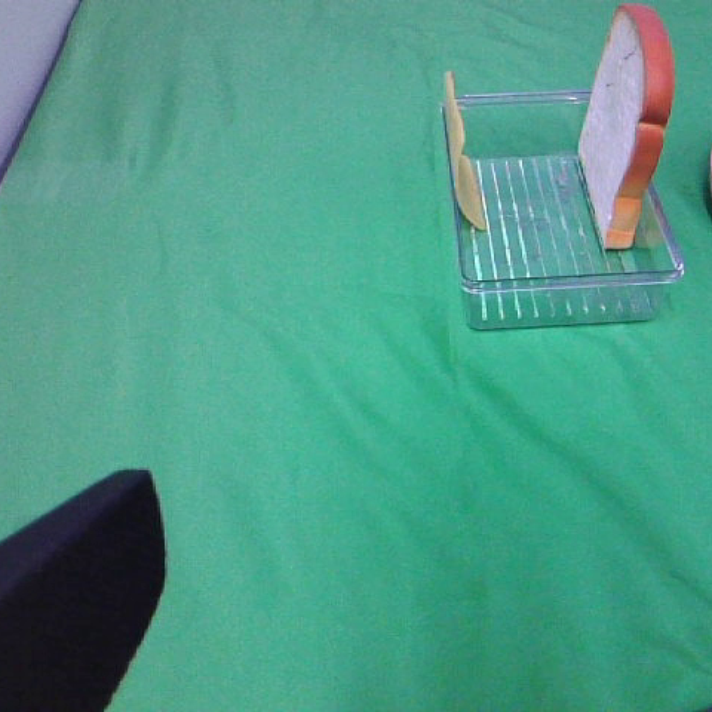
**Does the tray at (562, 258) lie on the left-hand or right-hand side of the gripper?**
Right

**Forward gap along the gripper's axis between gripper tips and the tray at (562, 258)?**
38.2 centimeters

